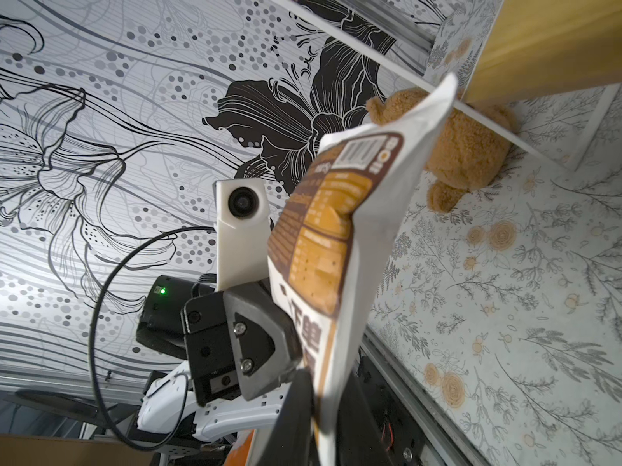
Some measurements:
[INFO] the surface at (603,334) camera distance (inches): 8.5
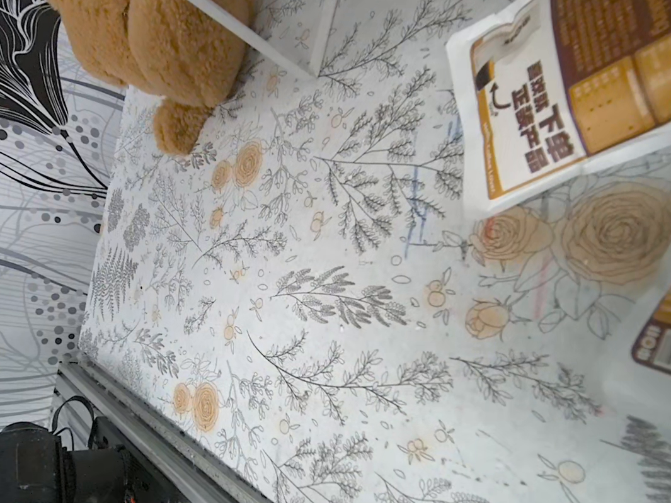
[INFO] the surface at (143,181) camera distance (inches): 20.2
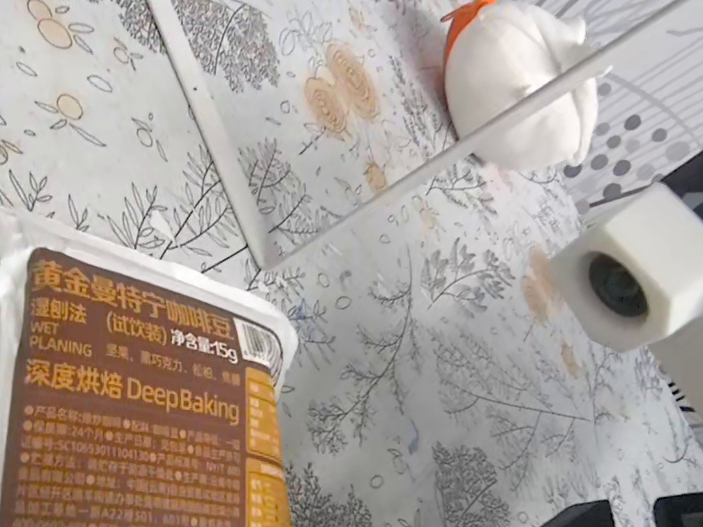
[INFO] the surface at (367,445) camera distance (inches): 9.3
